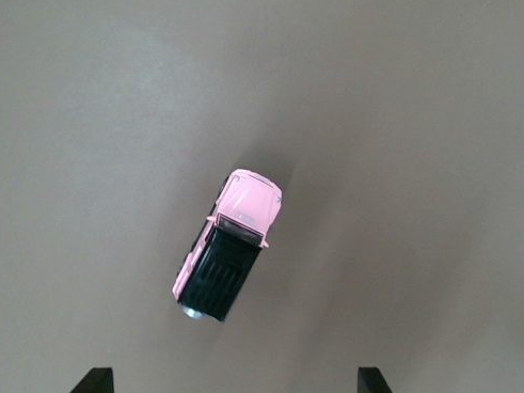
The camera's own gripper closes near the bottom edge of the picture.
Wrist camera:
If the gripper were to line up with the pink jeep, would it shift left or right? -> left
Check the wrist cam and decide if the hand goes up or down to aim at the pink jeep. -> up
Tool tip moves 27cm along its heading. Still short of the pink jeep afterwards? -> no
